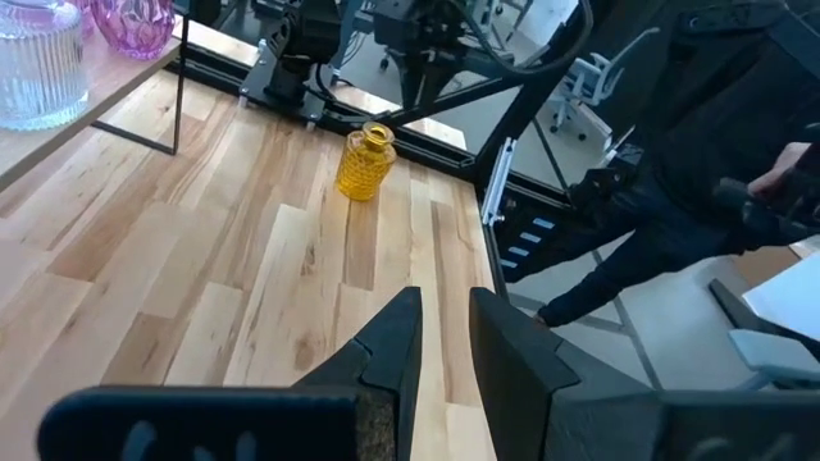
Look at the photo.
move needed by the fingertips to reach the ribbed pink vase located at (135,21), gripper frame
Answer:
left 245 mm, then up 106 mm, then forward 290 mm
